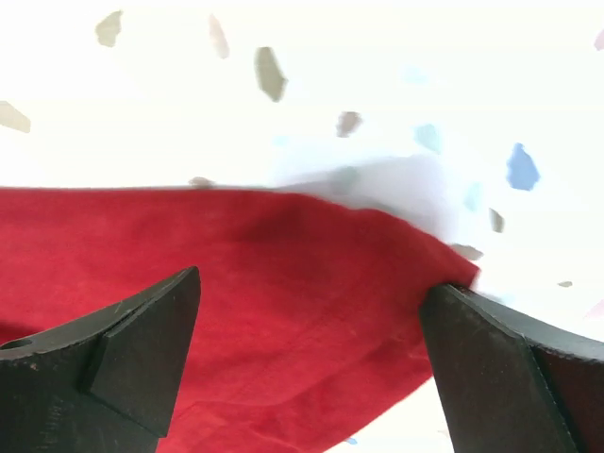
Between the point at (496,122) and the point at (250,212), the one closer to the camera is the point at (496,122).
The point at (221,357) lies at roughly 7.7 inches from the camera.
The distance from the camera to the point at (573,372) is 2.4 inches.
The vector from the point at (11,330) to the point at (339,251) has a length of 7.8 inches.
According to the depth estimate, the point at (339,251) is 6.3 inches from the camera.
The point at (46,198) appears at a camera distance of 6.7 inches.
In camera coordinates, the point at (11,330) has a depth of 8.4 inches.
